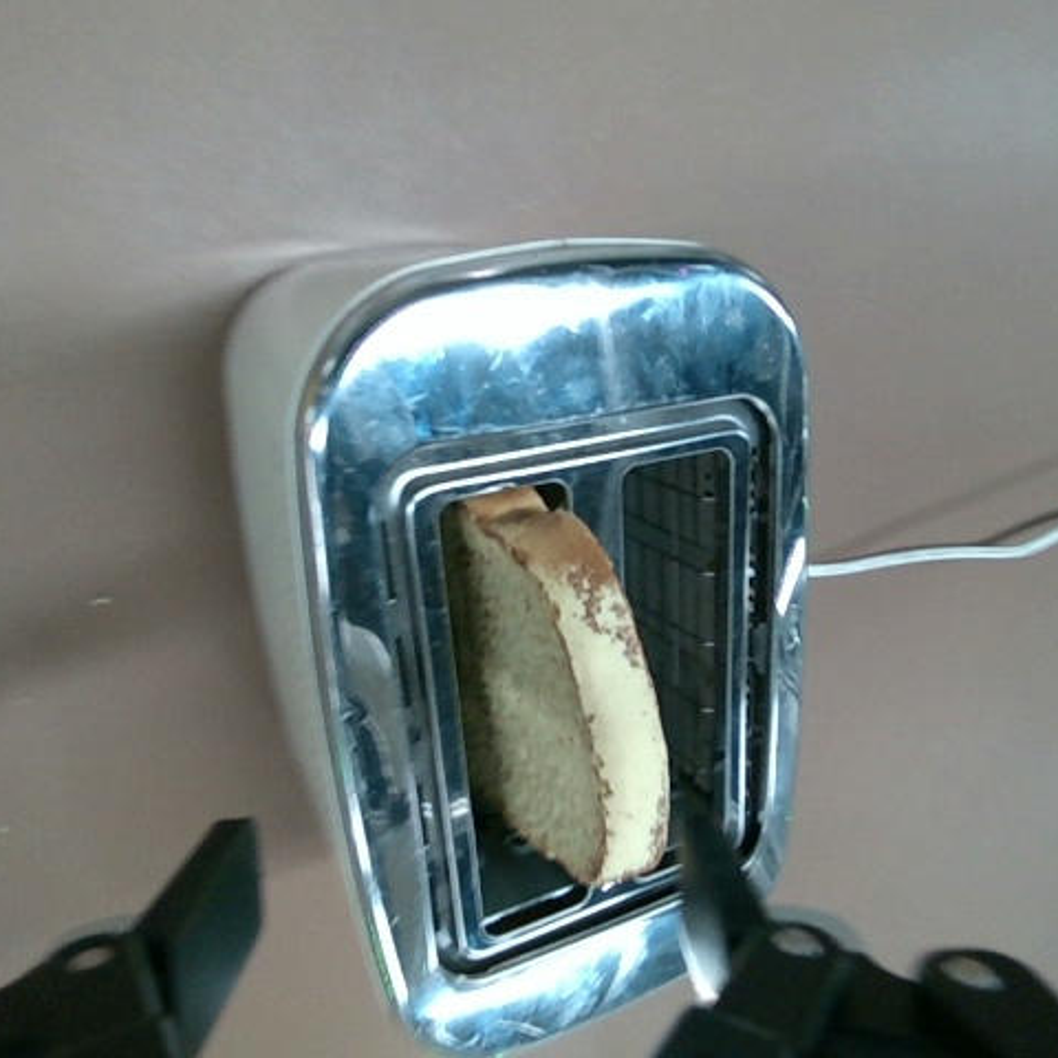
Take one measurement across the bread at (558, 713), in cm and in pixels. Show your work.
Physical size ≈ 10.1 cm
Edges: (516, 488), (592, 889)
Size in the image = √((592 - 516)² + (889 - 488)²) = 408 px
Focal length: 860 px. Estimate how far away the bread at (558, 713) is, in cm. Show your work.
Depth = focal length × physical size / size in the image = 860 × 10.1 / 408 = 21.3 cm
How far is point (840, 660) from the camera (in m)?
0.55
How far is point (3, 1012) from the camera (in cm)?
10.5
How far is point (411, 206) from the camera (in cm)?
35.8
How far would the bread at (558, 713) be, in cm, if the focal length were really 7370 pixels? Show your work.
Depth = focal length × physical size / size in the image = 7370 × 10.1 / 408 = 182.4 cm
